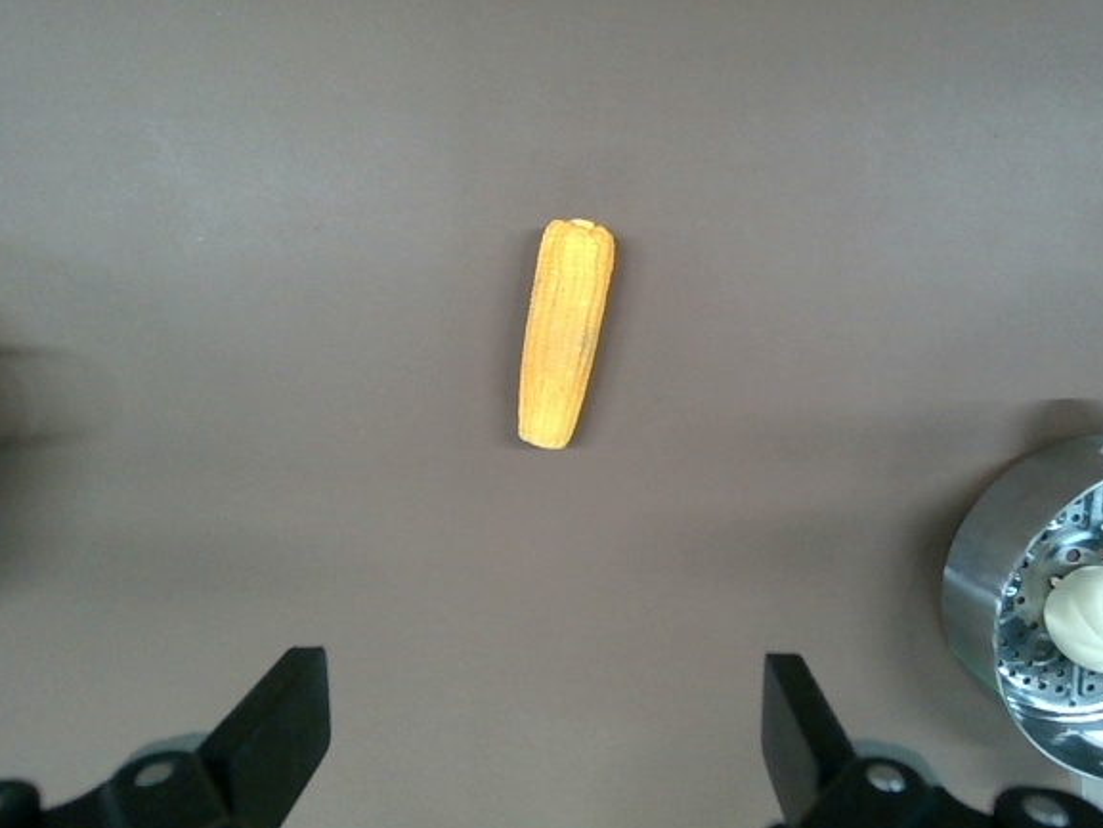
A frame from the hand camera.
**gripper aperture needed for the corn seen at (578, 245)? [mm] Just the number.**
48

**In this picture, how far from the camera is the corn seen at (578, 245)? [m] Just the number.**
0.48

